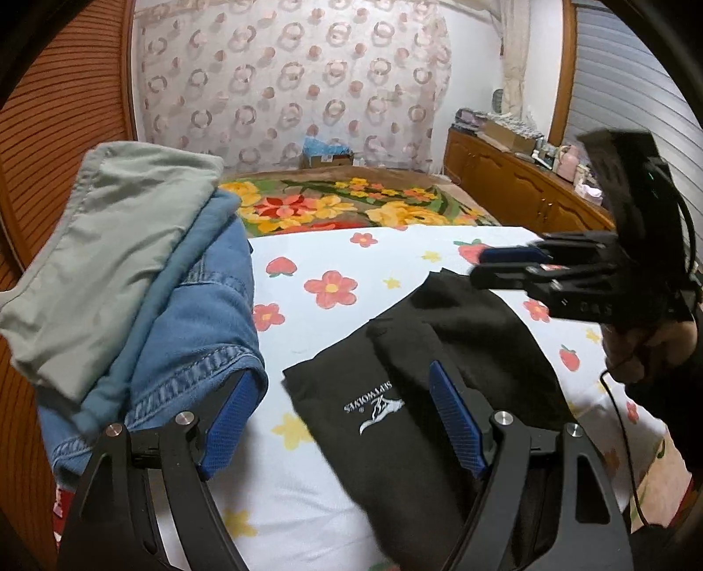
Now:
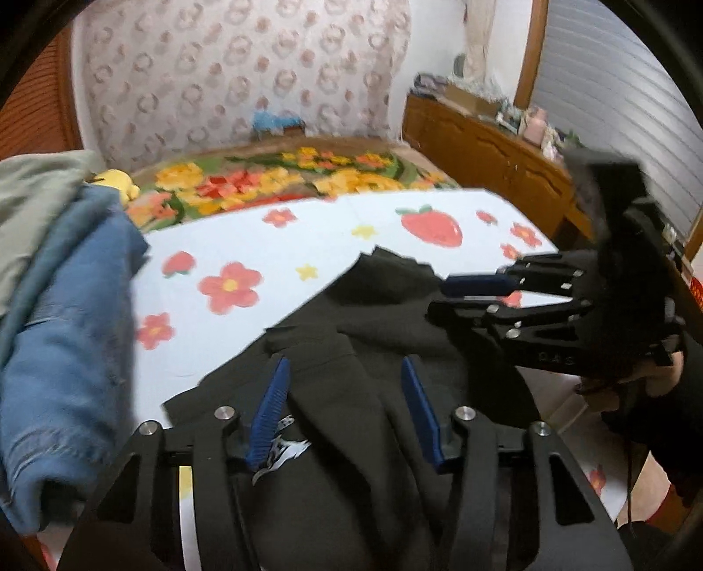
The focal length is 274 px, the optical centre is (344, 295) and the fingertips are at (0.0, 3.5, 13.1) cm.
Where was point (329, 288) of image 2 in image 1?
[411, 295]
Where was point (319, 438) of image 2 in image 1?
[413, 399]
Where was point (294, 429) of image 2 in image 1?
[392, 391]
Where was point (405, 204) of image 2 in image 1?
[460, 237]
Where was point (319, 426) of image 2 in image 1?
[416, 388]
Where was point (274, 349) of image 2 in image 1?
[378, 333]
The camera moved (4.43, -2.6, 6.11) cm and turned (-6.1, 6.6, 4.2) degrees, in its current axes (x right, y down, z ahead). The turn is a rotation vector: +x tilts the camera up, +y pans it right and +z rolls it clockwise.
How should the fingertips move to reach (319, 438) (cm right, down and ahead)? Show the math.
In image 1: (413, 399)
Lens distortion: too large to triangulate
Depth by eye ~ 12.7 cm
Right of the camera ~ -1.3 cm
Down from the camera ~ 7.4 cm
Offset = (right, down, depth) - fingertips = (-1.3, 7.4, 12.7) - (0.0, 3.5, 13.1) = (-1.3, 3.9, -0.4) cm
Would closing now pinch that exact spot? no
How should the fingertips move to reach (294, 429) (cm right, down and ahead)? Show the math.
In image 1: (392, 391)
Lens distortion: too large to triangulate
Depth by eye ~ 13.3 cm
Right of the camera ~ -2.7 cm
Down from the camera ~ 7.2 cm
Offset = (right, down, depth) - fingertips = (-2.7, 7.2, 13.3) - (0.0, 3.5, 13.1) = (-2.7, 3.7, 0.2) cm
Would closing now pinch that exact spot? no
